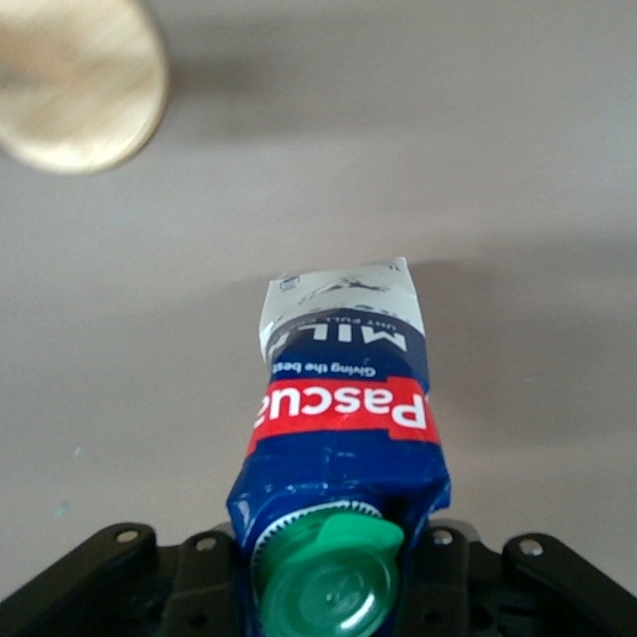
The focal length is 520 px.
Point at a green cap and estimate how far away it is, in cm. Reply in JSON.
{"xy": [327, 580], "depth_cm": 10.4}
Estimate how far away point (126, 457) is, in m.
0.386
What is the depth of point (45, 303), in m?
0.361
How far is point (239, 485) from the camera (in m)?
0.113
